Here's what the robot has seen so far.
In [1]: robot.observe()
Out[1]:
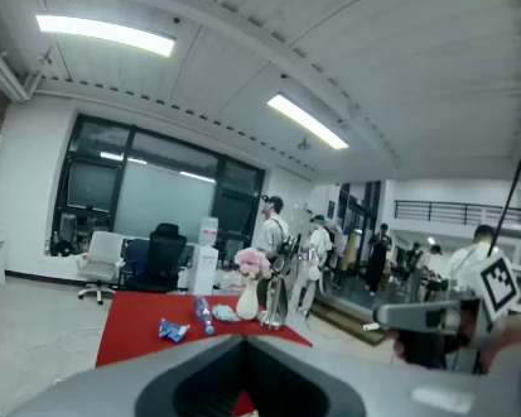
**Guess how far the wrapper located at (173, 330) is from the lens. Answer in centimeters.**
In this image, the depth of the wrapper located at (173, 330) is roughly 55 cm.

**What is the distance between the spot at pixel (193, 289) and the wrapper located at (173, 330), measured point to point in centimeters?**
The straight-line distance between the spot at pixel (193, 289) and the wrapper located at (173, 330) is 239 cm.

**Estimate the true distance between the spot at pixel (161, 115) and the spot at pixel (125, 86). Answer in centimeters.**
The straight-line distance between the spot at pixel (161, 115) and the spot at pixel (125, 86) is 70 cm.

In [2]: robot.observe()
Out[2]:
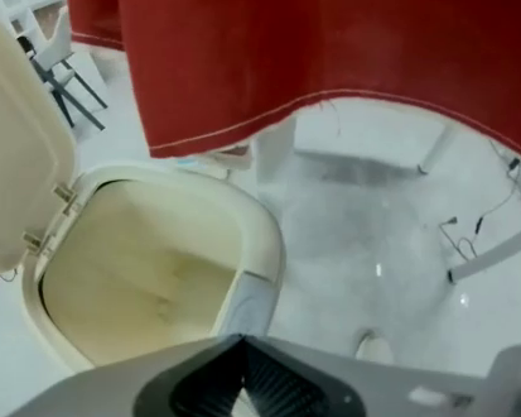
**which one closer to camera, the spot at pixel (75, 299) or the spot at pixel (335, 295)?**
Of the spot at pixel (335, 295) and the spot at pixel (75, 299), the one nearer the lens is the spot at pixel (75, 299).

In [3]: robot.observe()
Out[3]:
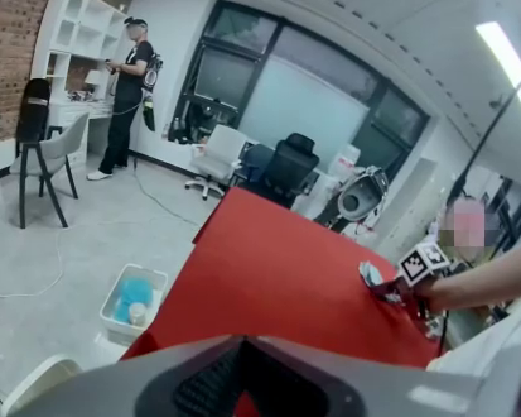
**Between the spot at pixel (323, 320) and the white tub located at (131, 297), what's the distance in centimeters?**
A string stretched from the spot at pixel (323, 320) to the white tub located at (131, 297) would measure 95 cm.

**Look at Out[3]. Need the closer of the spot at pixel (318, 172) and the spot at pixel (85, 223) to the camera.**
Between the spot at pixel (318, 172) and the spot at pixel (85, 223), the lens is nearest to the spot at pixel (85, 223).

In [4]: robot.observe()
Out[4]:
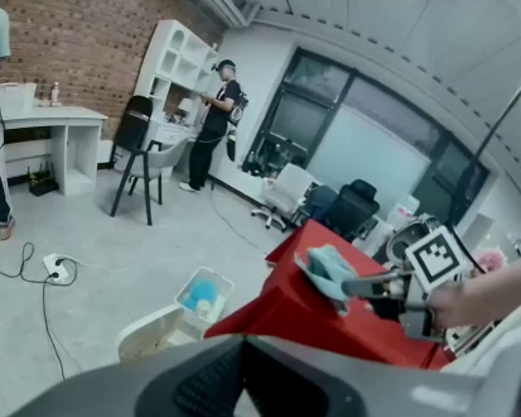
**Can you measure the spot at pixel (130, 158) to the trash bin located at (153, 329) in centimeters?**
The 3D distance between the spot at pixel (130, 158) and the trash bin located at (153, 329) comes to 130 cm.

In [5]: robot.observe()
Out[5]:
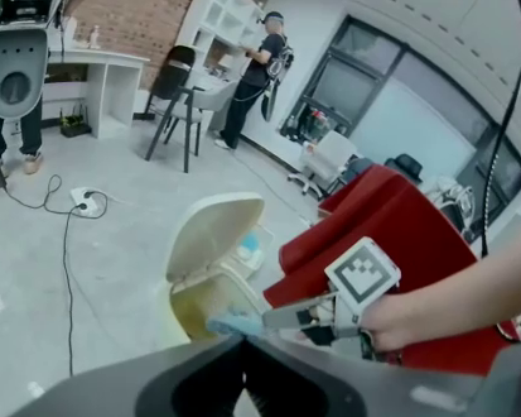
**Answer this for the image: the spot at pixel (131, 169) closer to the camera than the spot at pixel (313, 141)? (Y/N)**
Y.

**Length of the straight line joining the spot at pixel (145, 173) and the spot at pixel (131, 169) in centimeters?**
The straight-line distance between the spot at pixel (145, 173) and the spot at pixel (131, 169) is 11 cm.

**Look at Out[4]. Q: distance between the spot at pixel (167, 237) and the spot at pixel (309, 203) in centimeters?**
Measured point to point, the spot at pixel (167, 237) and the spot at pixel (309, 203) are 188 cm apart.

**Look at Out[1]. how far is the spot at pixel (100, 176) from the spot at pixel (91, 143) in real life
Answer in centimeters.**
The distance from the spot at pixel (91, 143) to the spot at pixel (100, 176) is 58 cm.

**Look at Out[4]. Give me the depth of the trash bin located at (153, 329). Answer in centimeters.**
The photo places the trash bin located at (153, 329) at a depth of 33 cm.

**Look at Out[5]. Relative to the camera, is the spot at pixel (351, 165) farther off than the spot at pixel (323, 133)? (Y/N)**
N.

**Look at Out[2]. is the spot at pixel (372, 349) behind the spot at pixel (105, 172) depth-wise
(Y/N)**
Y.

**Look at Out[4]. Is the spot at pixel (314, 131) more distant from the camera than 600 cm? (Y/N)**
N.

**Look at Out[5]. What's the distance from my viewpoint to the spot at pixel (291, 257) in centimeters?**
The spot at pixel (291, 257) has a depth from the camera of 37 cm.

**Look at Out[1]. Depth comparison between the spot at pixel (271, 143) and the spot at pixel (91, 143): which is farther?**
Comparing the spot at pixel (91, 143) and the spot at pixel (271, 143), the more distant object is the spot at pixel (271, 143).

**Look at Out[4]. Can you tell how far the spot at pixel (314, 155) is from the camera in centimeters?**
The spot at pixel (314, 155) appears at a camera distance of 306 cm.

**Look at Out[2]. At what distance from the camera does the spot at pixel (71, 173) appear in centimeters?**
The camera is separated from the spot at pixel (71, 173) by 17 cm.

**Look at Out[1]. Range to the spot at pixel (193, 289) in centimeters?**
The spot at pixel (193, 289) is at a depth of 267 cm.

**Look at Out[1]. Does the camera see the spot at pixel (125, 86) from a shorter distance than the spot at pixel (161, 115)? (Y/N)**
Y.

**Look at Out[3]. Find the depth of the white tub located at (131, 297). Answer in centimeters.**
The distance between the lens and the white tub located at (131, 297) is 78 cm.

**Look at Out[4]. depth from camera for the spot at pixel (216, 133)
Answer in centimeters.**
The distance between the lens and the spot at pixel (216, 133) is 232 cm.

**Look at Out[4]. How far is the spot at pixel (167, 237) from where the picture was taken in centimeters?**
Along the camera's viewing axis, the spot at pixel (167, 237) is 147 cm out.

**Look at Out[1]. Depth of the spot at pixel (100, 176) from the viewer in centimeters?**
The z-distance from the camera to the spot at pixel (100, 176) is 246 cm.

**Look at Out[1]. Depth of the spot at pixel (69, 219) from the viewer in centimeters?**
The z-distance from the camera to the spot at pixel (69, 219) is 216 cm.

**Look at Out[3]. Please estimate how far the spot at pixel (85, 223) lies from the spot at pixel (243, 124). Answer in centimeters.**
Going straight from the spot at pixel (85, 223) to the spot at pixel (243, 124) covers 239 cm.

